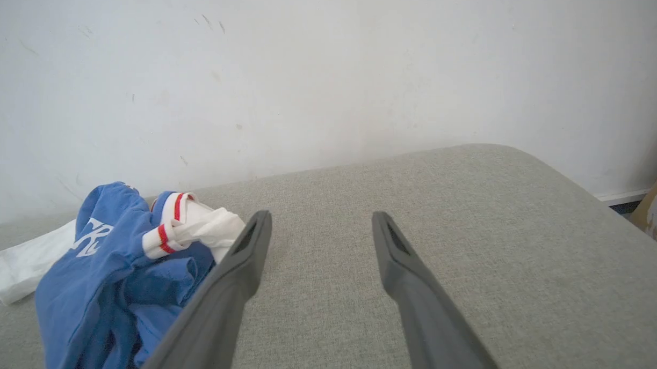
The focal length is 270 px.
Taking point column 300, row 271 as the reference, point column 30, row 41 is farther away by 0.122 m.
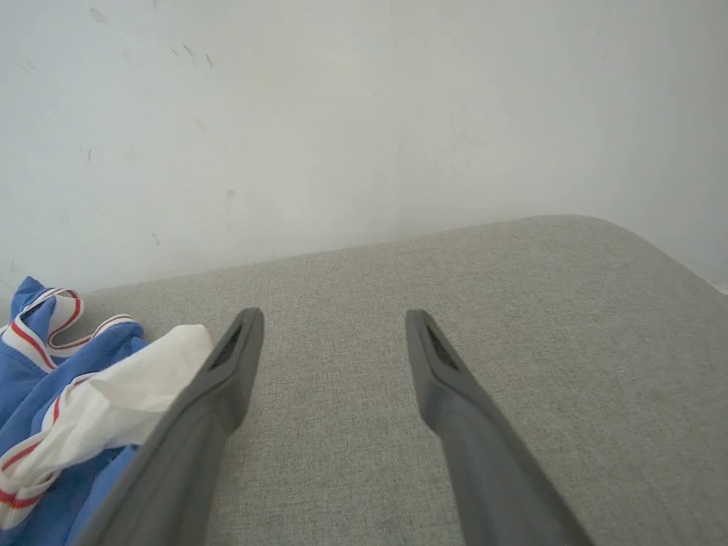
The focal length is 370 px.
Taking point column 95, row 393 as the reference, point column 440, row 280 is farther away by 0.178 m.
